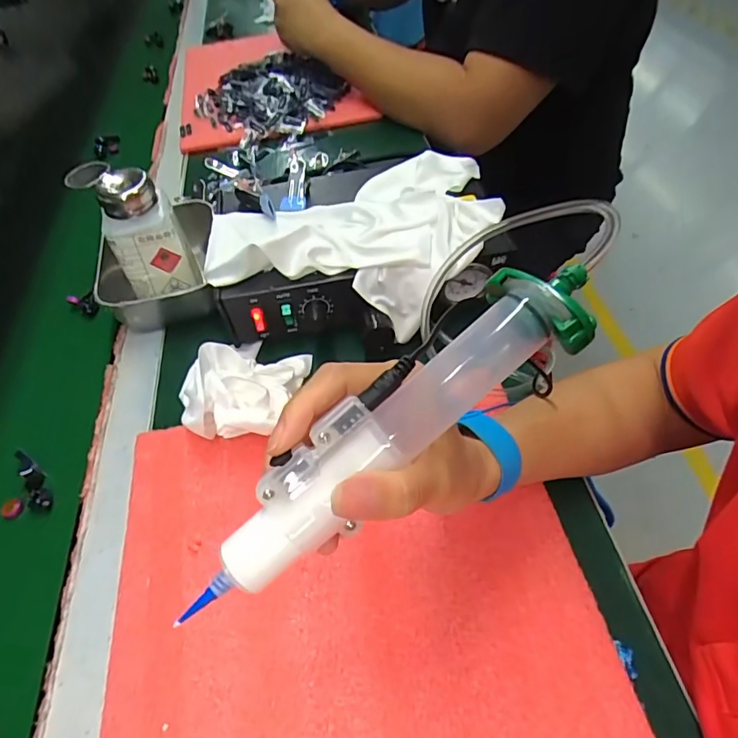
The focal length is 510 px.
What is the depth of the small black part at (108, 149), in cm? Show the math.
Opposite edges: (93, 148), (119, 148)
True span ≈ 3.4 cm
Apparent span = 119 − 93 = 26 px
Distance from the camera = focal length × true span ÷ apparent span = 510 × 3.4 ÷ 26 = 66.7 cm
